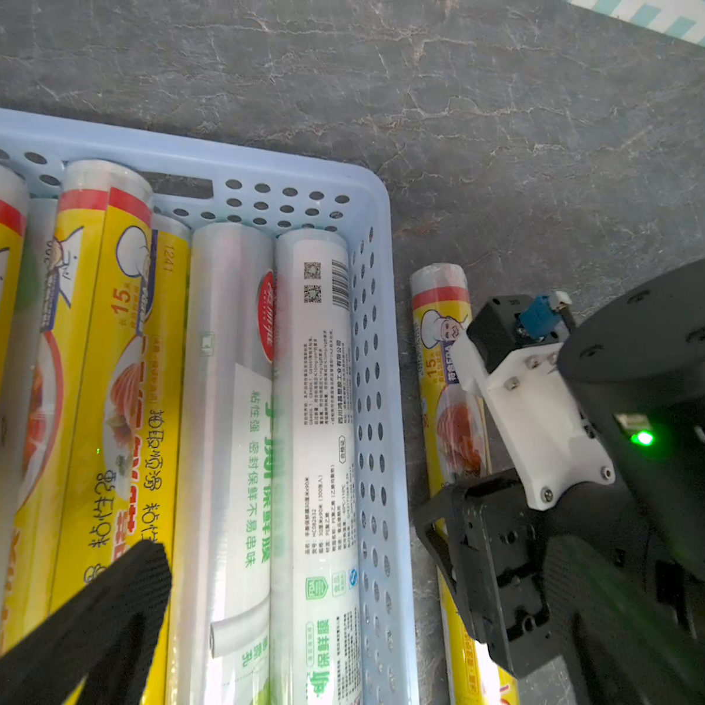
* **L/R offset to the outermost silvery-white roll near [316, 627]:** Left by 16 mm
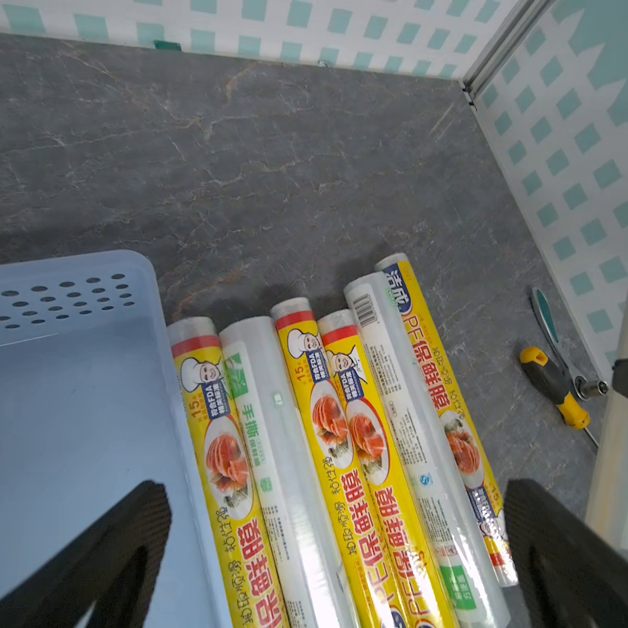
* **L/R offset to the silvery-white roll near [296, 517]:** Left by 25 mm
